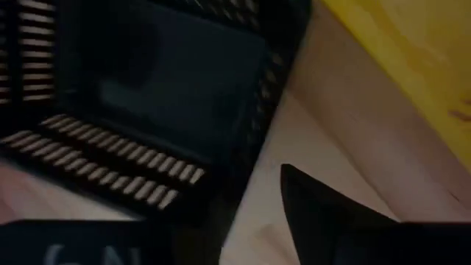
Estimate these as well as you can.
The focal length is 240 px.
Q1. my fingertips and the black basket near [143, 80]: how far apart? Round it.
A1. Something like 9cm.

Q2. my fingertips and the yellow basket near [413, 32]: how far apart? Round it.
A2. Something like 9cm.

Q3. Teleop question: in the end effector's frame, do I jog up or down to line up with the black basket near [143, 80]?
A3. Shift up.

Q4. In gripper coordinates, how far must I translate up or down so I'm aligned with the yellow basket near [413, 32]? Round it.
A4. It's 6cm up in the gripper's frame.

